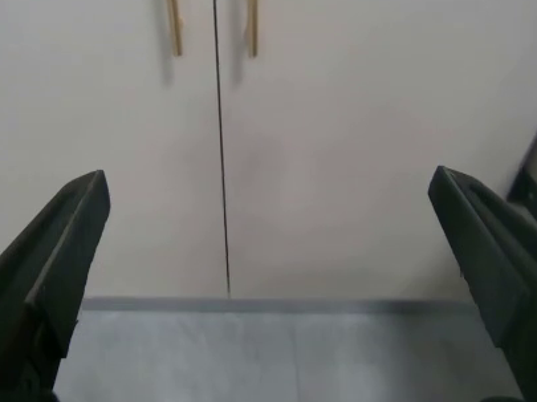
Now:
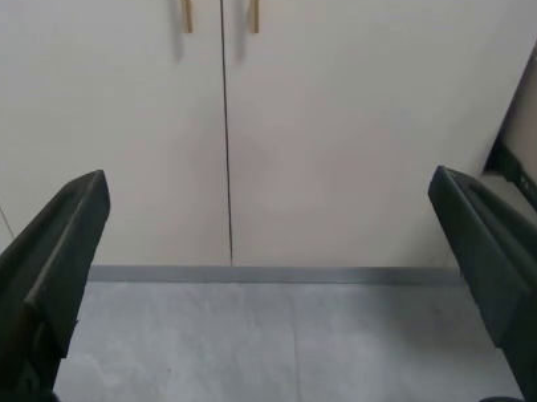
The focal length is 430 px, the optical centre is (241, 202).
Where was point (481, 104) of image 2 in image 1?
[506, 131]
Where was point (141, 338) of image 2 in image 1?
[132, 374]
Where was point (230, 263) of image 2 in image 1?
[227, 294]
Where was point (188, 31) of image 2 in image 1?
[178, 53]
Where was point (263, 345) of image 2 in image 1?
[262, 382]
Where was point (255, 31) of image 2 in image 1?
[253, 53]
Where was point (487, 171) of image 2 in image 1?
[511, 200]
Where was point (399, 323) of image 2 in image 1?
[409, 356]
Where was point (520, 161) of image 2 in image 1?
out of view
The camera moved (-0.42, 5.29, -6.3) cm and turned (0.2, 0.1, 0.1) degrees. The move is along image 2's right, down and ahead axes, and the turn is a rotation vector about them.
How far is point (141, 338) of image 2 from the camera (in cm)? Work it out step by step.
In image 1: (132, 374)
Lens distortion: small
Corrected for the turn = (132, 374) rotated by (-0.2, -0.1, -0.1) degrees = (131, 376)
Shift in y = 376 - 338 = 38 px
Pixels from centre = 376 - 202 = 174 px
Depth = (focal length · move down - pixels from centre · move ahead) / shift = (430 · 5.29 - 174 · (-6.3)) / 38 = (2274.7 - (-1096.2)) / 38 = 3370.9 / 38 = 88.7 cm
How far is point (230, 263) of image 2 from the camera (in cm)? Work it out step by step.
In image 1: (227, 294)
Lens distortion: small
Corrected for the turn = (227, 294) rotated by (-0.2, -0.1, -0.1) degrees = (226, 296)
Shift in y = 296 - 263 = 33 px
Pixels from centre = 296 - 202 = 94 px
Depth = (focal length · move down - pixels from centre · move ahead) / shift = (430 · 5.29 - 94 · (-6.3)) / 33 = (2274.7 - (-592.2)) / 33 = 2866.9 / 33 = 86.9 cm
